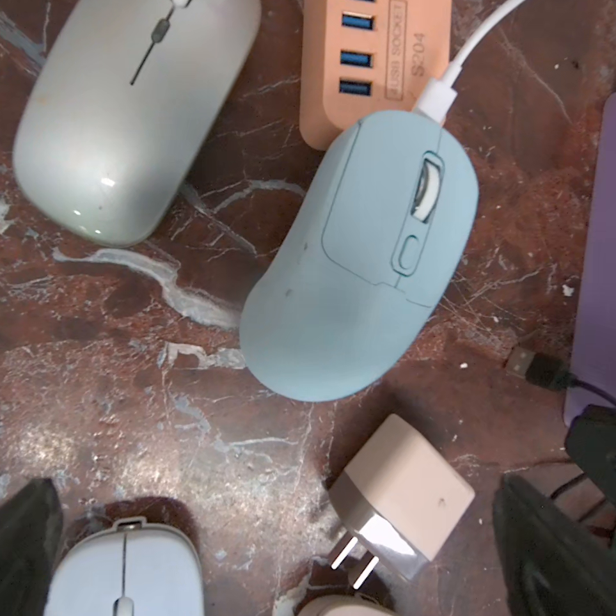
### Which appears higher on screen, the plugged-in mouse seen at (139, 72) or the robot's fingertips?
The plugged-in mouse seen at (139, 72).

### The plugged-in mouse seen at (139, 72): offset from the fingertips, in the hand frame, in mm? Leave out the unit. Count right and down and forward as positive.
(-45, -74, +92)

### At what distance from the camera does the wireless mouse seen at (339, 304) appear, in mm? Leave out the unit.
136

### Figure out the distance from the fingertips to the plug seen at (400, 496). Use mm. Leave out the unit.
94

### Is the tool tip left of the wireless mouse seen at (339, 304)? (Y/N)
Y.

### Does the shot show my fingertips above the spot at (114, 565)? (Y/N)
Y.

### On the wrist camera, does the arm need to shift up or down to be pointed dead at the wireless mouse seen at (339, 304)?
up

